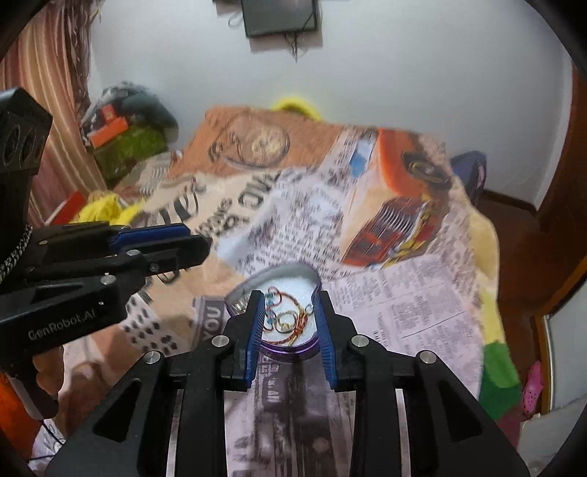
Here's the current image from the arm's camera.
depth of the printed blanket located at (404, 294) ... 0.223 metres
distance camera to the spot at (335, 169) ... 0.444 metres
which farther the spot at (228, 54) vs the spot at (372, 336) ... the spot at (228, 54)
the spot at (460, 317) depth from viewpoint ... 0.187 metres
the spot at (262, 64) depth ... 1.016 metres
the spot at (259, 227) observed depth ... 0.295 metres
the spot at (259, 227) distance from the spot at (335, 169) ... 0.240 metres
